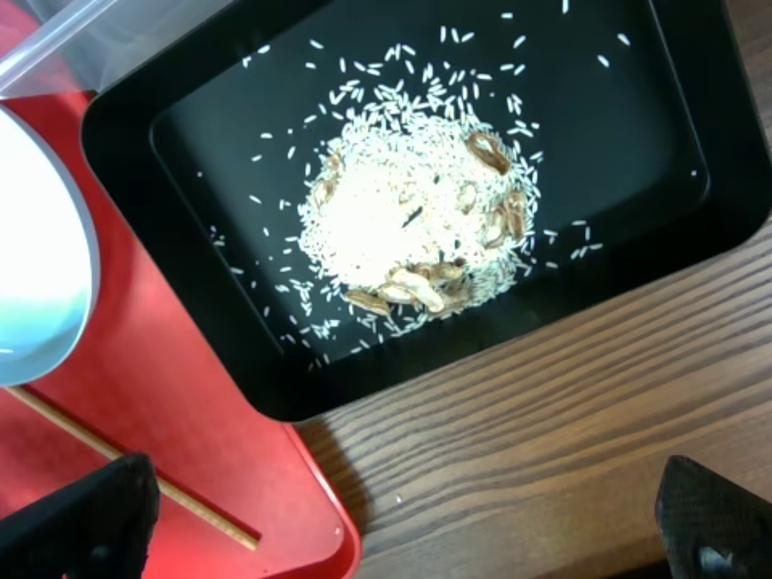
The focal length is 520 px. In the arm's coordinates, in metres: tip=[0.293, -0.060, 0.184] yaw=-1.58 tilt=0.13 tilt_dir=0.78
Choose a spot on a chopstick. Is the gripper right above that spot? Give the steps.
Chopstick: at (16, 391)
Spot straight below the gripper: (441, 237)
Gap right in the picture ≈ -0.279 m
Gap up in the picture ≈ -0.117 m
Picture right, in the arm's axes = (cos(yaw), sin(yaw)) = (cos(-1.58), sin(-1.58)) = (-0.009, -1.000)
Picture up, in the arm's axes = (-sin(yaw), cos(yaw)) = (1.000, -0.009)
Move = gap right × picture right + gap up × picture up = -0.279 × (-0.009, -1.000) + (-0.117) × (1.000, -0.009) = (-0.114, 0.280) m
Goal = tip + move = (0.293, -0.060) + (-0.114, 0.280) = (0.179, 0.220) m
Distance to move = √((-0.114)² + 0.280²) = 0.302 m
Lined up (within 0.02 m)? 0.302 ≥ 0.02, so no
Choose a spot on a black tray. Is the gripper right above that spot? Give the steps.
Black tray: at (657, 168)
Spot straight below the gripper: (441, 237)
Gap right in the picture ≈ 0.103 m
Gap up in the picture ≈ 0.037 m
Picture right, in the arm's axes = (cos(yaw), sin(yaw)) = (cos(-1.58), sin(-1.58)) = (-0.009, -1.000)
Picture up, in the arm's axes = (-sin(yaw), cos(yaw)) = (1.000, -0.009)
Move = gap right × picture right + gap up × picture up = 0.103 × (-0.009, -1.000) + 0.037 × (1.000, -0.009) = (0.036, -0.103) m
Goal = tip + move = (0.293, -0.060) + (0.036, -0.103) = (0.329, -0.163) m
Distance to move = √(0.036² + (-0.103)²) = 0.109 m
Lined up (within 0.02 m)? 0.109 ≥ 0.02, so no
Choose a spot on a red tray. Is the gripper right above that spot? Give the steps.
Red tray: at (142, 385)
Spot straight below the gripper: (441, 237)
Gap right in the picture ≈ -0.189 m
Gap up in the picture ≈ -0.106 m
Picture right, in the arm's axes = (cos(yaw), sin(yaw)) = (cos(-1.58), sin(-1.58)) = (-0.009, -1.000)
Picture up, in the arm's axes = (-sin(yaw), cos(yaw)) = (1.000, -0.009)
Move = gap right × picture right + gap up × picture up = -0.189 × (-0.009, -1.000) + (-0.106) × (1.000, -0.009) = (-0.104, 0.190) m
Goal = tip + move = (0.293, -0.060) + (-0.104, 0.190) = (0.189, 0.130) m
Distance to move = √((-0.104)² + 0.190²) = 0.217 m
Lined up (within 0.02 m)? 0.217 ≥ 0.02, so no
